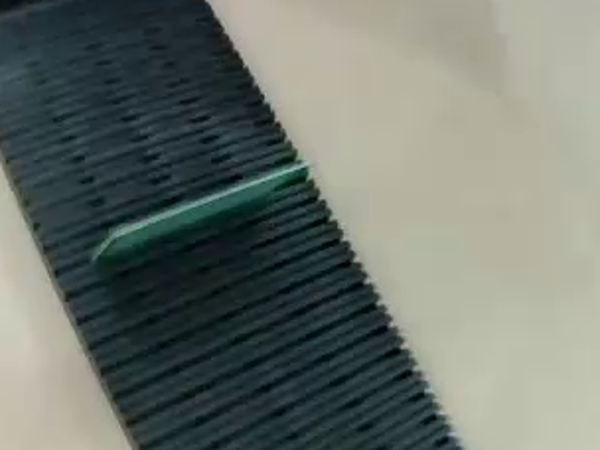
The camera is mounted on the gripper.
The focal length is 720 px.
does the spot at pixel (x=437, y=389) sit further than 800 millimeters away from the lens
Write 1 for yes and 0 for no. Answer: 0
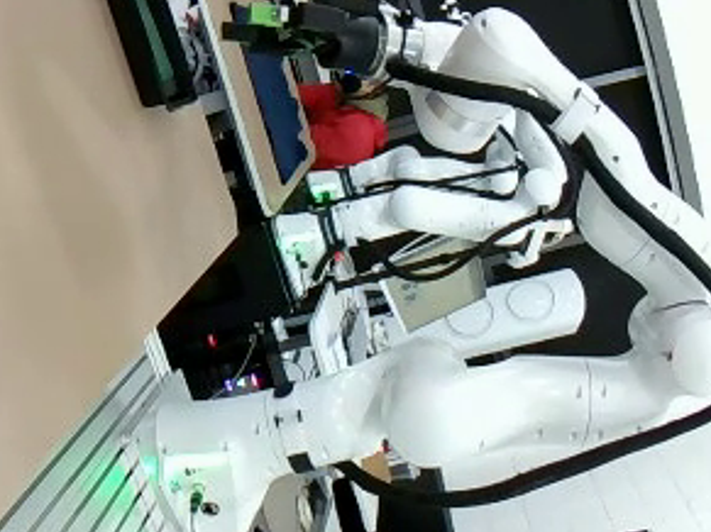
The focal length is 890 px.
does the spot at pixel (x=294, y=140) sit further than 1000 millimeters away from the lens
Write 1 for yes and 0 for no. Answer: 1
